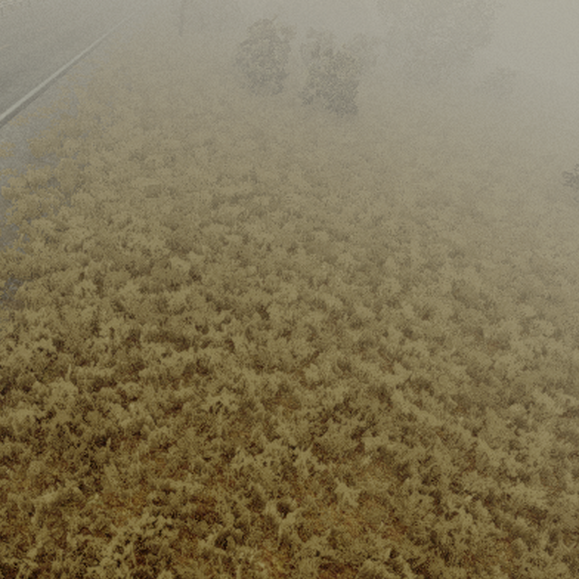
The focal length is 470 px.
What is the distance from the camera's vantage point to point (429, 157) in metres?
21.8

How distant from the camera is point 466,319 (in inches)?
468

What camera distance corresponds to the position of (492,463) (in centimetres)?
820

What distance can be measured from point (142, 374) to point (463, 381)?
6683mm

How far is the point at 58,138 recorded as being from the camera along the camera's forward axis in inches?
601

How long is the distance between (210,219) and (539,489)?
9.80m

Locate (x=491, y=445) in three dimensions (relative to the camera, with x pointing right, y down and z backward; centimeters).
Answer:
(344, 274, -862)

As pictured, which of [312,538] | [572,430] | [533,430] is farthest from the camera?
[572,430]

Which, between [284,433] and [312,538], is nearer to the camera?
[312,538]

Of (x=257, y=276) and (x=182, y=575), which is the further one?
(x=257, y=276)

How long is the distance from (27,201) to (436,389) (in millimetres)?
11024

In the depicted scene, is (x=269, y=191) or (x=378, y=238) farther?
(x=269, y=191)

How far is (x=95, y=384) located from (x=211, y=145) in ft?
42.9

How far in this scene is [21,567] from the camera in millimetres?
5043

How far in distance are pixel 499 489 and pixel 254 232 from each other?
27.5 feet

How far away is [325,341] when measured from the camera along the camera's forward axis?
9990 mm

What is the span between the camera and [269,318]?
392 inches

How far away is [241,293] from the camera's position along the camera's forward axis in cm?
1110

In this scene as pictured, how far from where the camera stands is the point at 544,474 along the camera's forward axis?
8.73 m

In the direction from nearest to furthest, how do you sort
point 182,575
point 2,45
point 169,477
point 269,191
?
point 182,575
point 169,477
point 269,191
point 2,45

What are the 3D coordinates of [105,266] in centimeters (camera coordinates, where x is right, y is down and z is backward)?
(-440, -53, -1078)

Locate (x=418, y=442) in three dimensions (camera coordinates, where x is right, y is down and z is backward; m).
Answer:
(2.20, 2.70, -8.52)
